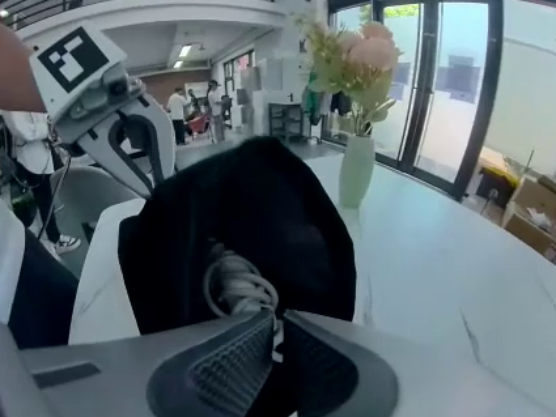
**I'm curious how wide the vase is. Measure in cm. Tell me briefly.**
Approximately 5cm.

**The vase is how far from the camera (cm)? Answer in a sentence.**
That's 30cm.

